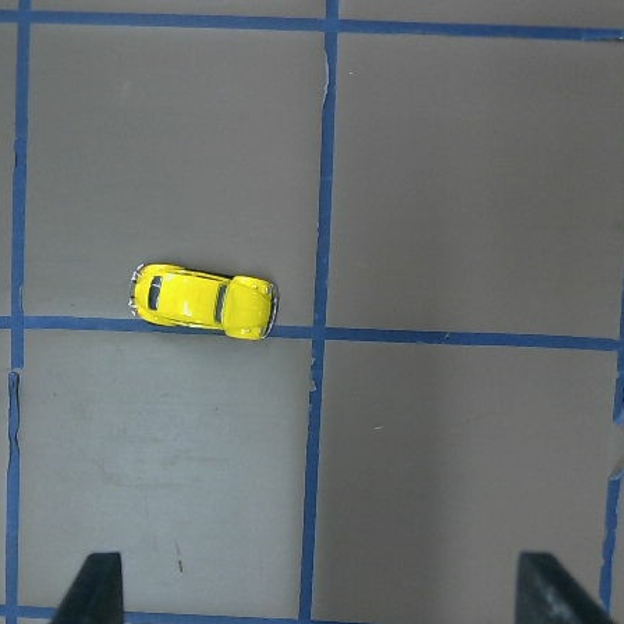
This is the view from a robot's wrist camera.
1. Not the length, the width: how wide is the yellow beetle car?
1.6 inches.
2. What length does the yellow beetle car have?
4.4 inches.
3. Say the depth of the yellow beetle car.
18.8 inches.
